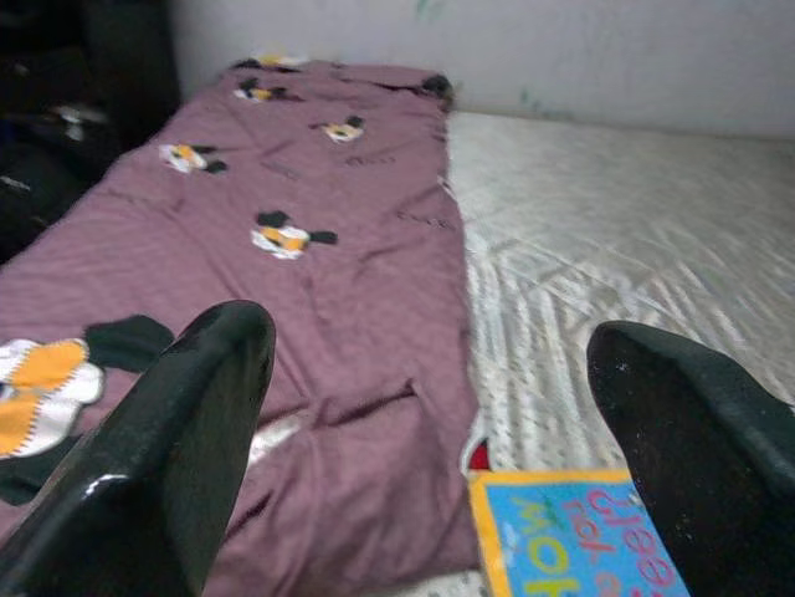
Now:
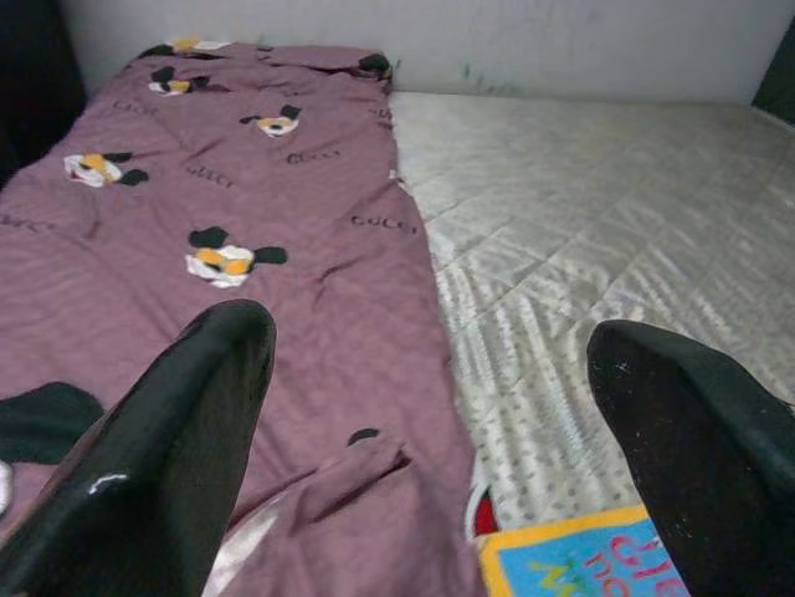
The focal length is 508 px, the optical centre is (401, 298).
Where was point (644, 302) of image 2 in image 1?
[661, 309]
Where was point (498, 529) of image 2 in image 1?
[490, 470]
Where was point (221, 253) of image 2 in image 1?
[281, 232]
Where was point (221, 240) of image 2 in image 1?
[283, 222]
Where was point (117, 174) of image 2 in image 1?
[202, 163]
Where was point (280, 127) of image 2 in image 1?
[344, 134]
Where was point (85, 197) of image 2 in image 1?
[174, 179]
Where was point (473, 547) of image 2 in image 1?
[464, 477]
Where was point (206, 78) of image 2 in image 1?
[285, 89]
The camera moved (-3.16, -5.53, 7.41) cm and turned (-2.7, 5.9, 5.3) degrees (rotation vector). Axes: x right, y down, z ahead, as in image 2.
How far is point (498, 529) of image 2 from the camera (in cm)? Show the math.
Match in image 1: (490, 470)
Lens distortion: small
Corrected for the turn = (490, 470) rotated by (2.7, -5.9, -5.3) degrees = (450, 435)
Shift in y = 435 - 529 = -94 px
Pixels from centre = 435 - 298 = 137 px
Depth = (focal length · move down - pixels from centre · move ahead) / shift = (508 · (-5.53) - 137 · 7.41) / (-94) = (-2809.24 - 1015.17) / (-94) = -3824.41 / (-94) = 40.7 cm
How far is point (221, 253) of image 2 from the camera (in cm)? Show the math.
Match in image 1: (281, 232)
Lens distortion: small
Corrected for the turn = (281, 232) rotated by (2.7, -5.9, -5.3) degrees = (216, 219)
Shift in y = 219 - 253 = -34 px
Pixels from centre = 219 - 298 = -79 px
Depth = (focal length · move down - pixels from centre · move ahead) / shift = (508 · (-5.53) - (-79) · 7.41) / (-34) = (-2809.24 - (-585.39)) / (-34) = -2223.85 / (-34) = 65.4 cm
